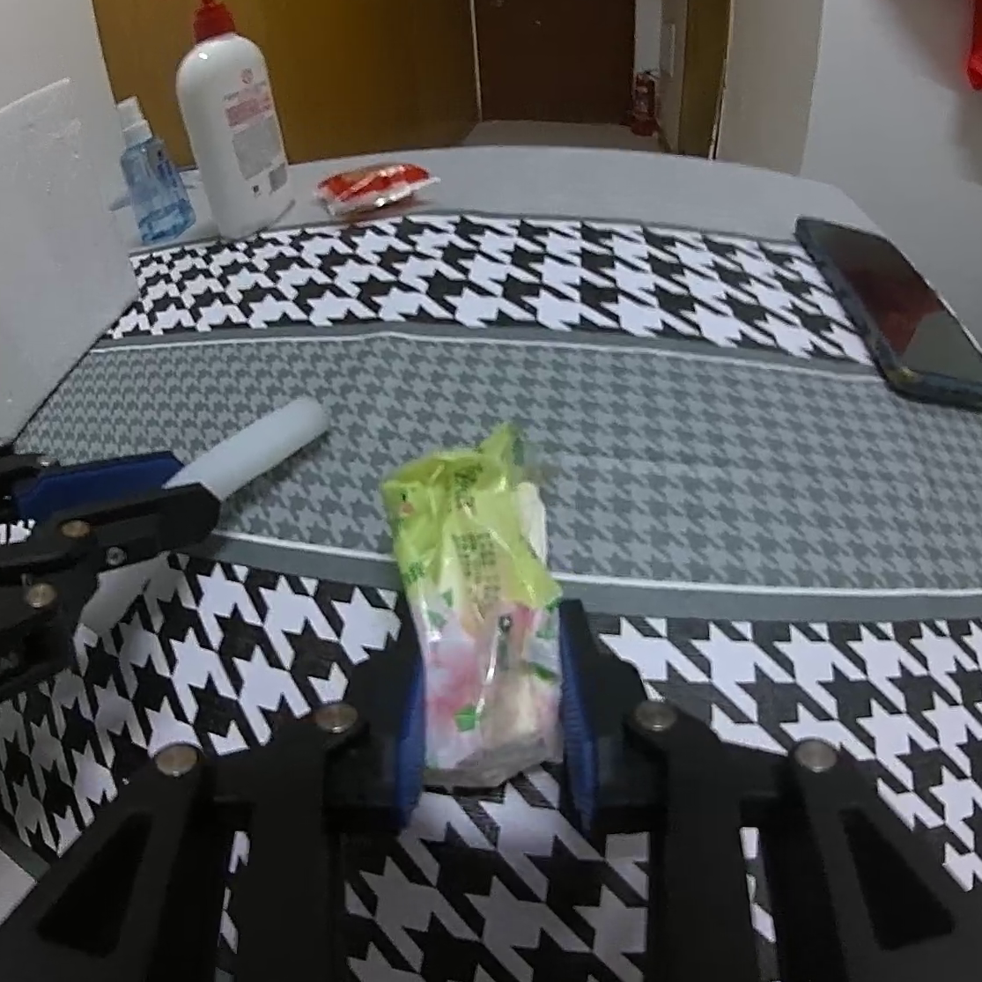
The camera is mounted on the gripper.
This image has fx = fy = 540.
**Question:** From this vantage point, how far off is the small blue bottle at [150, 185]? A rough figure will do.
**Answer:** 32 cm.

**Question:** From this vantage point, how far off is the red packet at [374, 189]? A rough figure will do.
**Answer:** 30 cm.

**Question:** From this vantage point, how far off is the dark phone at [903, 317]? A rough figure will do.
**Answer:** 21 cm.

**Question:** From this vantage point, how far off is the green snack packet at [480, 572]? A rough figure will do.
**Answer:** 11 cm.

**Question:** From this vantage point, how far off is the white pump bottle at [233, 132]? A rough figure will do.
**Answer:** 26 cm.

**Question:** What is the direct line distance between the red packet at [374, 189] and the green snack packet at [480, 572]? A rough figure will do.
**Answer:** 29 cm.

